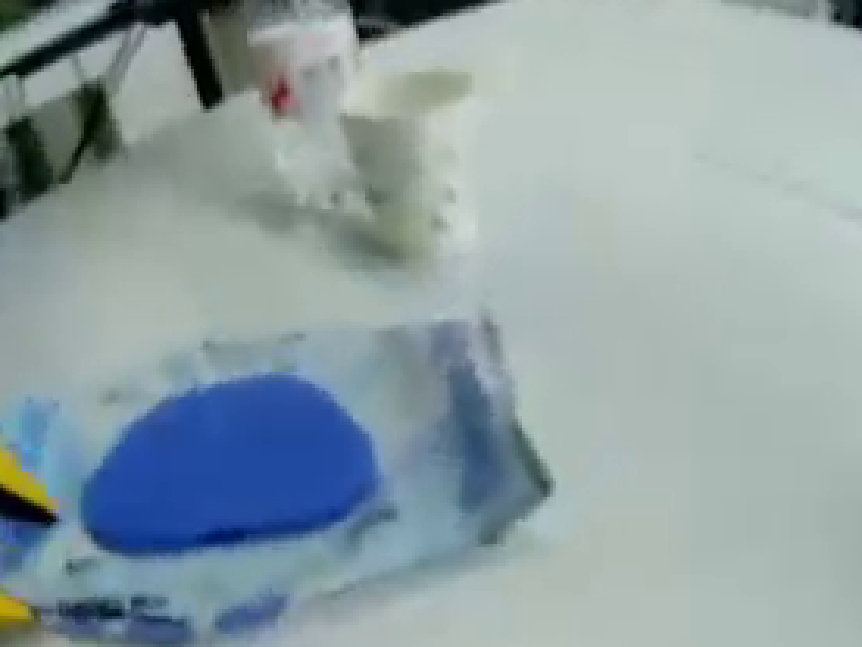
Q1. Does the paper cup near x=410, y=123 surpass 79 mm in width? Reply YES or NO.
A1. NO

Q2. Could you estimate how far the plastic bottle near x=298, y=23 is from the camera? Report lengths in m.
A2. 0.305 m

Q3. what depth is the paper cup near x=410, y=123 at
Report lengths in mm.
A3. 268 mm

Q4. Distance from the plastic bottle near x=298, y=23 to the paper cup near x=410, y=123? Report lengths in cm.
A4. 10.6 cm

